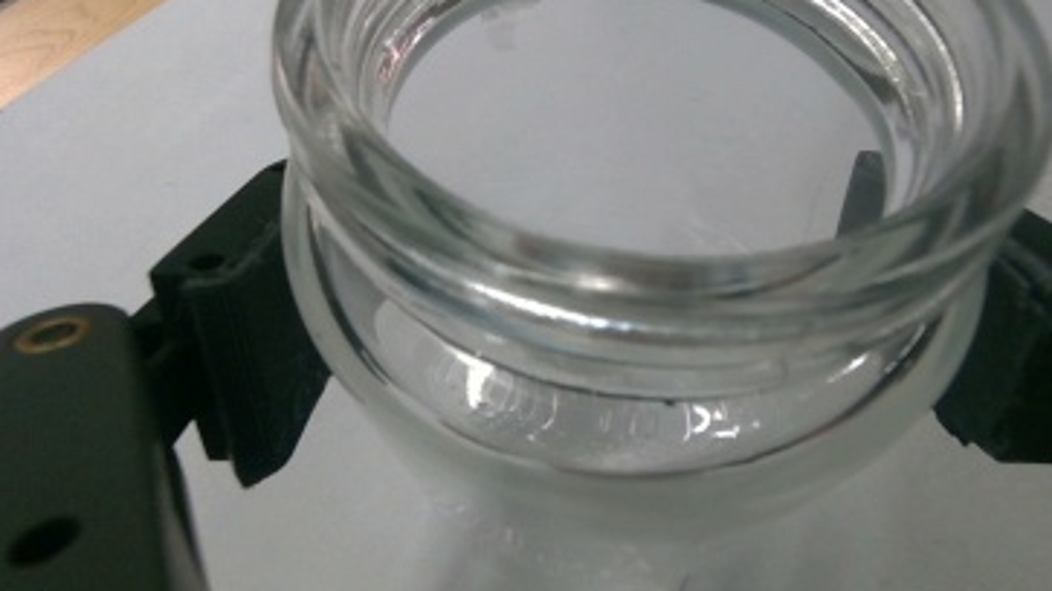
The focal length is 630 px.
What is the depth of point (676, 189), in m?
0.229
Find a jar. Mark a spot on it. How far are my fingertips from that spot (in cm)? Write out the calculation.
Where the fingertips would meet: at (593, 216), depth ≈ 10.8 cm
Jar: at (572, 210), depth ≈ 22.5 cm
Ahead = object depth - fingertip depth = 22.5 - 10.8 = 11.7 cm
Right of the fingertips ≈ -0.2 cm
Down from the fingertips ≈ -0.7 cm
Straight-line distance = sqrt(ahead^2 + right^2 + down^2) = sqrt(11.7^2 + (-0.2)^2 + (-0.7)^2) = 11.7 cm
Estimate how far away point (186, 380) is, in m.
0.075
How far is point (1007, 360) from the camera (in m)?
0.076
